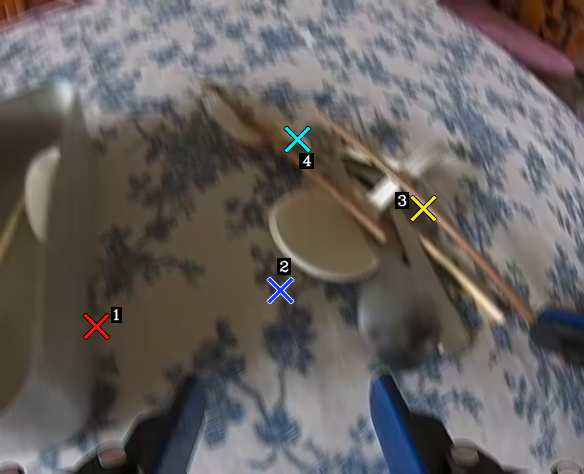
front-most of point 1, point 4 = point 1
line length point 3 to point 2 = 4 in
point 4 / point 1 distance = 6 in
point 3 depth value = 8 in
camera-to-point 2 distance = 7 in
